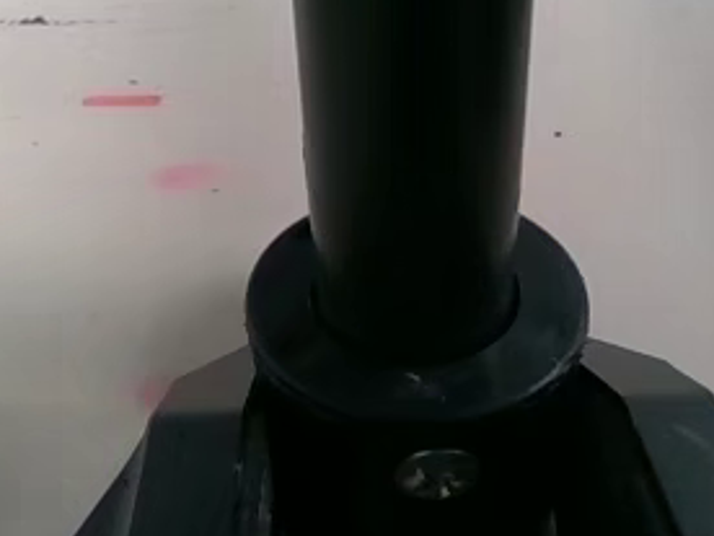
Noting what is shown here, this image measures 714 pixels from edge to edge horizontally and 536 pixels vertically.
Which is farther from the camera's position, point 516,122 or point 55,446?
point 55,446

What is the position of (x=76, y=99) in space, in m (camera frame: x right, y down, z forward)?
(-0.041, -0.024, 0.145)

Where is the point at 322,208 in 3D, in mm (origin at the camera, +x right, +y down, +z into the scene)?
(-3, -4, 75)

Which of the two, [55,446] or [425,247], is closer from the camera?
[425,247]

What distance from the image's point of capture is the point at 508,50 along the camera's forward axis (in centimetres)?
6.5

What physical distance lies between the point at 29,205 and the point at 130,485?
0.222ft

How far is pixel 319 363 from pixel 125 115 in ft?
0.250

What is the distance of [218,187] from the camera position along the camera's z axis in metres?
0.132

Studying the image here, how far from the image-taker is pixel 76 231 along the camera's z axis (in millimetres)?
125

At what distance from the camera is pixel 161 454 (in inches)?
2.85

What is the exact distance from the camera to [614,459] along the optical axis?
2.93 inches

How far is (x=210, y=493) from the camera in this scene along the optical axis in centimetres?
6.8

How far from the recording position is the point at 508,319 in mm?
80

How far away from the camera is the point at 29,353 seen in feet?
0.363

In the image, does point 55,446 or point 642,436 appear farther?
point 55,446

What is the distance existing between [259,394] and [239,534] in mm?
18

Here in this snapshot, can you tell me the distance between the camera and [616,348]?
8.6 centimetres

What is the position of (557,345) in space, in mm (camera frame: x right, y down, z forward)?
(15, 6, 79)
